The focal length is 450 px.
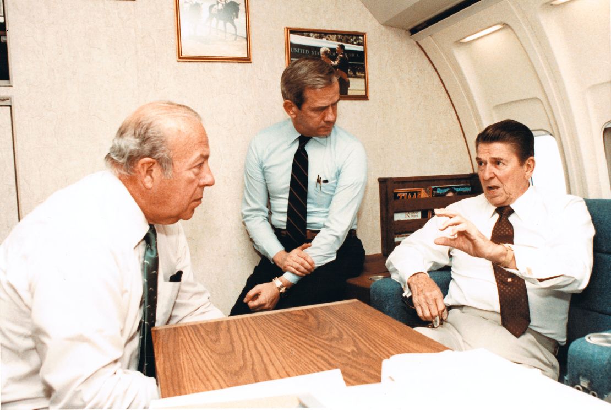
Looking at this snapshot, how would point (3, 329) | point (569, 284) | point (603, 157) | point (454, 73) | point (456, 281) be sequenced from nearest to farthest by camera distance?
point (3, 329), point (569, 284), point (456, 281), point (603, 157), point (454, 73)

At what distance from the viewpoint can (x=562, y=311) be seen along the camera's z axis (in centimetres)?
196

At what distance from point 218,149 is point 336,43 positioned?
1105 millimetres

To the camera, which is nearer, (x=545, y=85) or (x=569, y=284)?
(x=569, y=284)

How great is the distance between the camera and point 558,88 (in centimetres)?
263

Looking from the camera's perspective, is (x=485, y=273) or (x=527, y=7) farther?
(x=527, y=7)

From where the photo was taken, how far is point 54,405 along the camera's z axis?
3.44ft

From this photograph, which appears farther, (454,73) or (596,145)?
(454,73)

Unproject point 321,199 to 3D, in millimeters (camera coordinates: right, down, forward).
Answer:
(96, -35, 2752)

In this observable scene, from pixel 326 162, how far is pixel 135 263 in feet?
5.26

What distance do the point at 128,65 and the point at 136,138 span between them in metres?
1.50

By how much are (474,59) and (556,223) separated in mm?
1587

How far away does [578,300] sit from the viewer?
6.51 feet

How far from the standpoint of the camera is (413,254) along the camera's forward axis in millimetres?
2254

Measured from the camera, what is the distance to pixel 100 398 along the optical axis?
3.30ft

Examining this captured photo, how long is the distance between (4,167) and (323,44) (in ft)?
6.82

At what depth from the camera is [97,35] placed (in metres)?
2.58

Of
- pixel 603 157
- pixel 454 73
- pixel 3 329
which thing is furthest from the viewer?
pixel 454 73

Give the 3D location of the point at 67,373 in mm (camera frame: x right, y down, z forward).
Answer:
(-537, 381, 1013)

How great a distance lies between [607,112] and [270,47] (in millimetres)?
2018

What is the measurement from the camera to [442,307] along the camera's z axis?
1.99m

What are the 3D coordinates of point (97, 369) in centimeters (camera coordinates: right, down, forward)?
(-48, 38, 103)

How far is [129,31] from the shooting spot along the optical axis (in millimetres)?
2637
